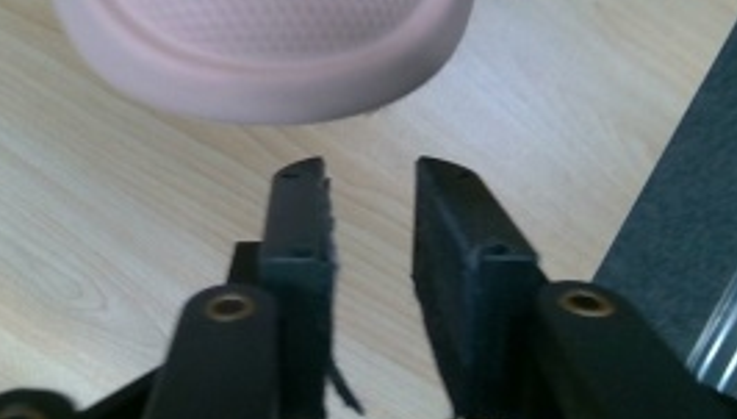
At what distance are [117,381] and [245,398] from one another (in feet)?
0.927

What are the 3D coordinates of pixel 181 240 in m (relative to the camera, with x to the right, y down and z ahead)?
(-0.099, 0.016, 0.312)

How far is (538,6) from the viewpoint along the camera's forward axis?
1.130 feet

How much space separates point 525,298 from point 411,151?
255 mm

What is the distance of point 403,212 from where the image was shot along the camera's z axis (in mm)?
332

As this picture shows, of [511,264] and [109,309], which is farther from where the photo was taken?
[109,309]

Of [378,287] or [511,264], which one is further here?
[378,287]

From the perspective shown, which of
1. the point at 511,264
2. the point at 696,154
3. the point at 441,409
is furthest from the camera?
the point at 696,154

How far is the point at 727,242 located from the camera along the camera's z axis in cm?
103.0

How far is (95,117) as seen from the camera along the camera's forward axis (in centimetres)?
30.3

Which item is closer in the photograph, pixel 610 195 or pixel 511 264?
pixel 511 264

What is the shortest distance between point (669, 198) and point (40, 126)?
96.6 cm

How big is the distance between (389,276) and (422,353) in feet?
0.149

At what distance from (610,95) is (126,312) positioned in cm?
29.3

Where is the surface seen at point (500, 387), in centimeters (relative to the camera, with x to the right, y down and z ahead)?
(1.8, 2.4, 8.6)

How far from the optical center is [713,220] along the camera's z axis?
102.5 cm

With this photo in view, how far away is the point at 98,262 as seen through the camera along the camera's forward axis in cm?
30.4

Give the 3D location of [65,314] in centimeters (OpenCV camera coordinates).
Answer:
(-15.6, 5.4, 30.2)

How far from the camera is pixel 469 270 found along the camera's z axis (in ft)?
0.267

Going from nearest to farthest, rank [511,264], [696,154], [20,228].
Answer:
[511,264] < [20,228] < [696,154]

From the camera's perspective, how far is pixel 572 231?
34.9cm

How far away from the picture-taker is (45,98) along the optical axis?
0.979ft

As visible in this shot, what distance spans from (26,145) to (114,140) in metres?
0.045
